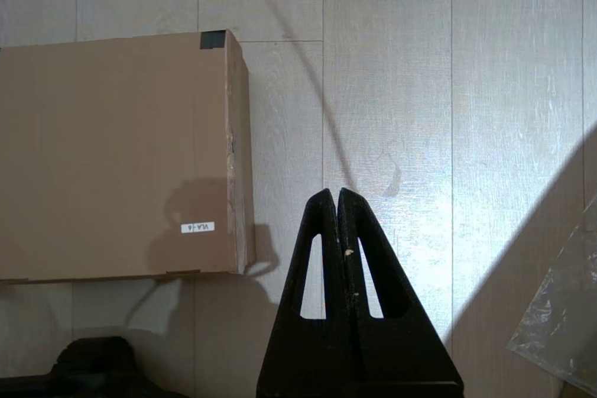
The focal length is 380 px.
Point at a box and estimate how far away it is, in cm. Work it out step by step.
Location: (112, 184)
Endpoints: (98, 40), (109, 278)
Size in pixels = √((109 - 98)² + (278 - 40)²) = 238 px
Real size ≈ 32.7 cm
Distance from the camera = focal length × real size / size in pixels = 380 × 32.7 / 238 = 52.2 cm
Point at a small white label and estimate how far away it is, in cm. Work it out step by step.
Location: (204, 226)
Endpoints: (181, 228), (214, 226)
Size in pixels = √((214 - 181)² + (228 - 226)²) = 33 px
Real size ≈ 4.3 cm
Distance from the camera = focal length × real size / size in pixels = 380 × 4.3 / 33 = 49.5 cm
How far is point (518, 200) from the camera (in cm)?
65.5
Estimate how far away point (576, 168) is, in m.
0.660
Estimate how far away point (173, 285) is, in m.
0.635
